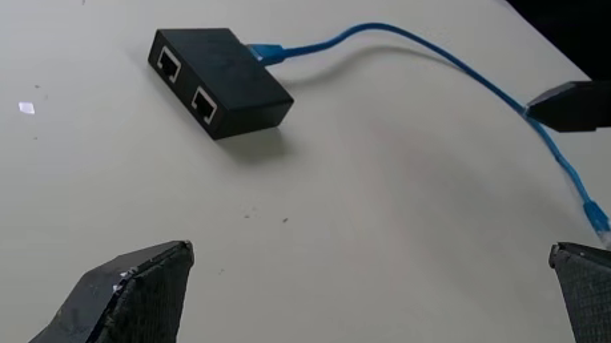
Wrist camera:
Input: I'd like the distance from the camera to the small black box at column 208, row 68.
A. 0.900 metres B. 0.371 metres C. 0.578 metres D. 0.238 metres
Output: D. 0.238 metres
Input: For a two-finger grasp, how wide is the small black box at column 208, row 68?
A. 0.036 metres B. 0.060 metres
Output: B. 0.060 metres
